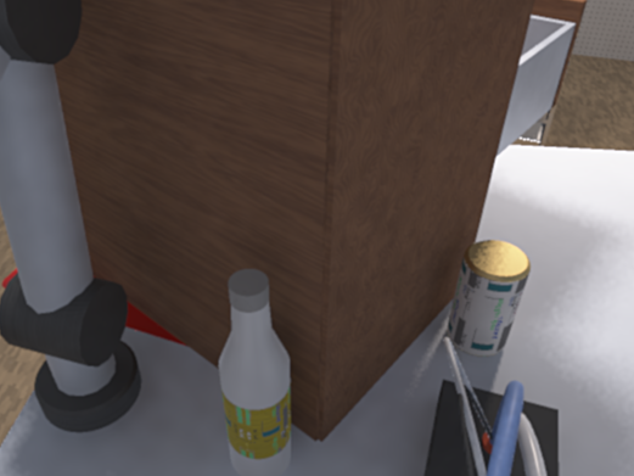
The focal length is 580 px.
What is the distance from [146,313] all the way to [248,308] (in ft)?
1.085

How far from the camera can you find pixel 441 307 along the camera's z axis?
2.380 ft

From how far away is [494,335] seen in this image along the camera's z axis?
0.655 meters

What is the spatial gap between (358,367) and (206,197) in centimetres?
22.7

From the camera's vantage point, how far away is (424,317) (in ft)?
2.250

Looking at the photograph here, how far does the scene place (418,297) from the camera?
0.638 metres

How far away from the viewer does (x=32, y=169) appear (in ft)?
1.426

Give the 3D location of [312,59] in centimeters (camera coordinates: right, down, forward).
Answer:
(-0.3, -10.6, 34.8)

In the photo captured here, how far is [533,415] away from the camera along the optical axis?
57.8 centimetres

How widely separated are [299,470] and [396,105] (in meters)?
0.355

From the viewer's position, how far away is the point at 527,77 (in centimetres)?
68.1

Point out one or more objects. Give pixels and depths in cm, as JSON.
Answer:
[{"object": "can", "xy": [487, 296], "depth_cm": 62.1}, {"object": "bottle", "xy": [256, 382], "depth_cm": 46.1}]

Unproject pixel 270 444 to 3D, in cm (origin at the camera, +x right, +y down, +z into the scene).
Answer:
(-4.2, 18.4, 51.5)

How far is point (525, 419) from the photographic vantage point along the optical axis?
0.506m
